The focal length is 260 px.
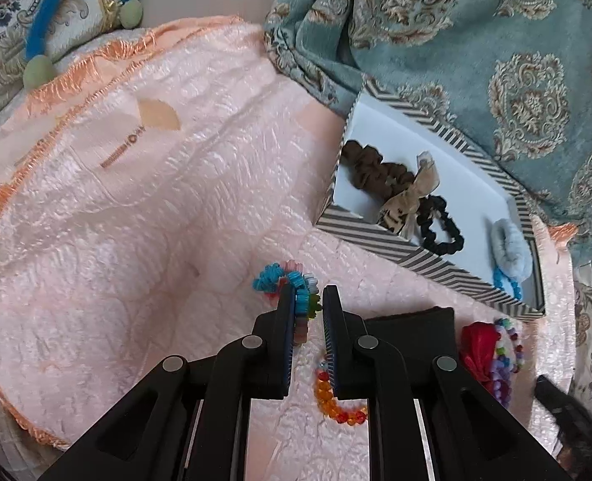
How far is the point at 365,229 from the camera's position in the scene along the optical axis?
18.2cm

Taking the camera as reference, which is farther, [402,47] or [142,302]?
[402,47]

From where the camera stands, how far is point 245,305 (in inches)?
6.15

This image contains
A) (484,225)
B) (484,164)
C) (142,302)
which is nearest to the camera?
(142,302)

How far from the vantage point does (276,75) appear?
29.5 cm

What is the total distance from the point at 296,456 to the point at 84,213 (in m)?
0.218

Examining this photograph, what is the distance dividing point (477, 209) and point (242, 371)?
1.170 feet

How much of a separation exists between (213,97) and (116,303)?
0.232 metres

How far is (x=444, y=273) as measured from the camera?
0.195 m

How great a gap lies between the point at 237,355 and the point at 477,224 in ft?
1.087

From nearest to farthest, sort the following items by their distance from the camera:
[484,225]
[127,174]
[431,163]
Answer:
[127,174]
[431,163]
[484,225]

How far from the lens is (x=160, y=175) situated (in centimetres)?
18.6

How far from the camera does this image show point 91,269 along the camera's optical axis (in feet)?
0.392

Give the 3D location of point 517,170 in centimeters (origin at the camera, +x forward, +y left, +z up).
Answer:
(34.6, -42.4, 13.2)

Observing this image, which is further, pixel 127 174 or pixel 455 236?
pixel 455 236

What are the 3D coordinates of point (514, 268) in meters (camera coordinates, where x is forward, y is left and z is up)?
(0.221, -0.254, -0.035)

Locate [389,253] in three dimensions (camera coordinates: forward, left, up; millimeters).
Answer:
(198, -75, -10)

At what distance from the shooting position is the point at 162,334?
13.1 centimetres

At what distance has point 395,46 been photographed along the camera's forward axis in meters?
0.297

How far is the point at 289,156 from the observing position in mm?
231

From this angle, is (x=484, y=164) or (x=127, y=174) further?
(x=484, y=164)

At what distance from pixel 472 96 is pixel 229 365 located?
47.2cm

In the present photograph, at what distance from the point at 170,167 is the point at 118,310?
4.92 inches
